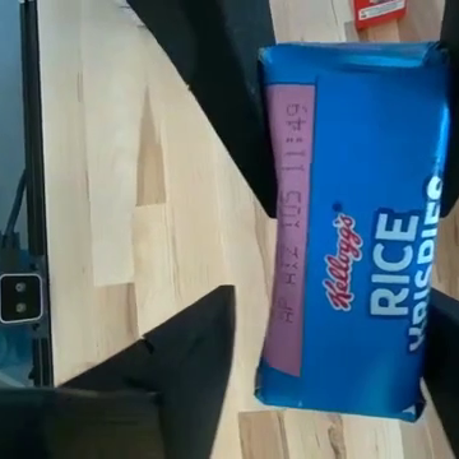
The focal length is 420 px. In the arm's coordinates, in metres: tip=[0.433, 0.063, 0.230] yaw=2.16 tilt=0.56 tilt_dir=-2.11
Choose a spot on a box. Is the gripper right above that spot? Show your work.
Box: at (349, 230)
Going straight down, the gripper lands at: (327, 301)
Error right in the image ≈ 0.010 m
Error up in the image ≈ 0.014 m
Image right, in the arm's axes = (cos(yaw), sin(yaw)) = (cos(2.16), sin(2.16)) = (-0.556, 0.831)
Image up, in the arm's axes = (-sin(yaw), cos(yaw)) = (-0.831, -0.556)
Move = error right × image right + error up × image up = 0.010 × (-0.556, 0.831) + 0.014 × (-0.831, -0.556) = (-0.017, 0.001) m
Target = tip + move = (0.433, 0.063) + (-0.017, 0.001) = (0.416, 0.064) m
Distance to move = √((-0.017)² + 0.001²) = 0.017 m
Lined up (within 0.02 m)? 0.017 < 0.02, so yes
